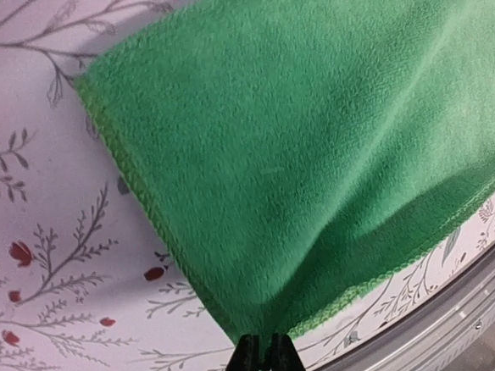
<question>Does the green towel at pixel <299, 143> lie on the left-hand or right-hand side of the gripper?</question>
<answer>The green towel at pixel <299, 143>? right.</answer>
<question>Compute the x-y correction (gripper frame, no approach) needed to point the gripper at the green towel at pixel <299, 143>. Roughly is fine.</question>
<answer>You'd move 0.01 m right and 0.06 m up.</answer>
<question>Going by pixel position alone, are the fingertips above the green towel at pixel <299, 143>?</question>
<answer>No.</answer>
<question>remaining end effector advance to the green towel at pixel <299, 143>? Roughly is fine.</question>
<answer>Around 0.05 m forward.</answer>
